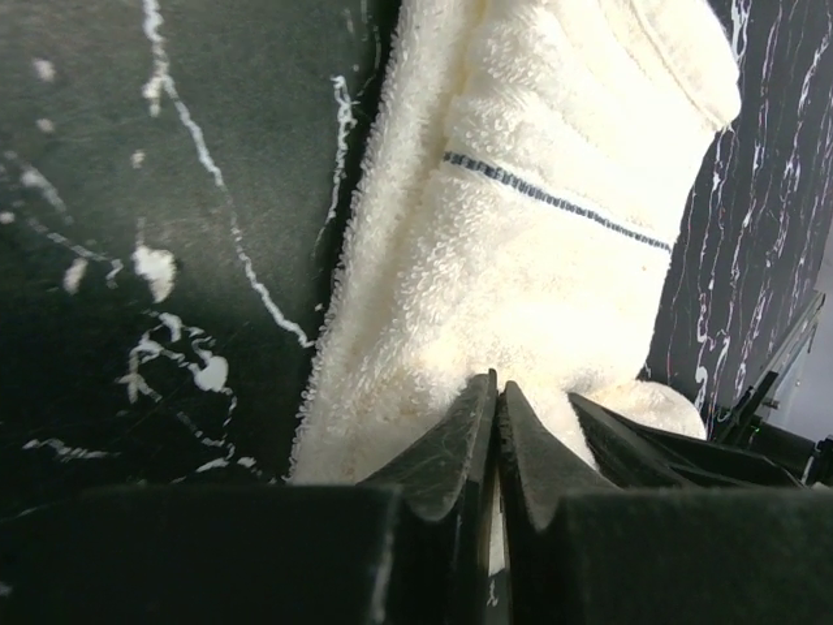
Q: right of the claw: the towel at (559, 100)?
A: Yes.
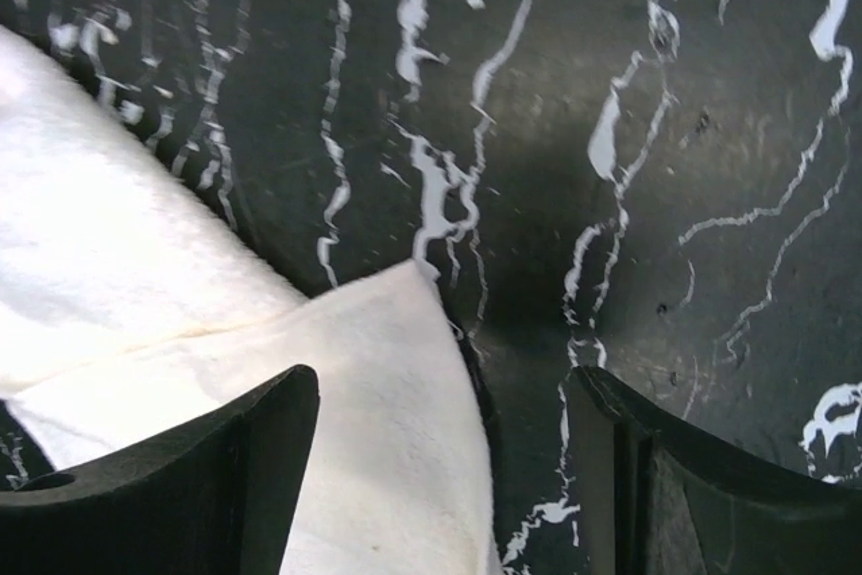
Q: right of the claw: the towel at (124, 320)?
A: No.
